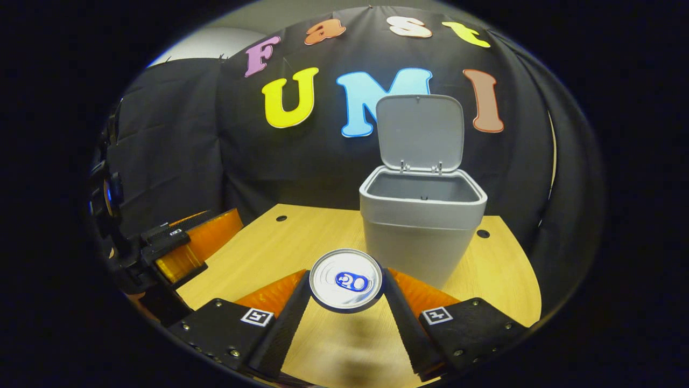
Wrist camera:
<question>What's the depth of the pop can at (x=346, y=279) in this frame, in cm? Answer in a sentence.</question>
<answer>The range from the camera to the pop can at (x=346, y=279) is 12.2 cm.</answer>
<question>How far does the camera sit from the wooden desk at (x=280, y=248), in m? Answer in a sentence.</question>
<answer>Seen from the camera, the wooden desk at (x=280, y=248) lies at a depth of 0.490 m.</answer>
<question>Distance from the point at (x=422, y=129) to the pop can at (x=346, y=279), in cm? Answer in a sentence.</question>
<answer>The distance of the pop can at (x=346, y=279) from the point at (x=422, y=129) is about 35.0 cm.</answer>
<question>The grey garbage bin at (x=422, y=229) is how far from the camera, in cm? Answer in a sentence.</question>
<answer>The camera sees the grey garbage bin at (x=422, y=229) at a depth of 22.1 cm.</answer>
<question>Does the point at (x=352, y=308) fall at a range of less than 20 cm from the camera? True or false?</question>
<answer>True</answer>
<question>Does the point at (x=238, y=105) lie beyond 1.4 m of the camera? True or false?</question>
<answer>False</answer>
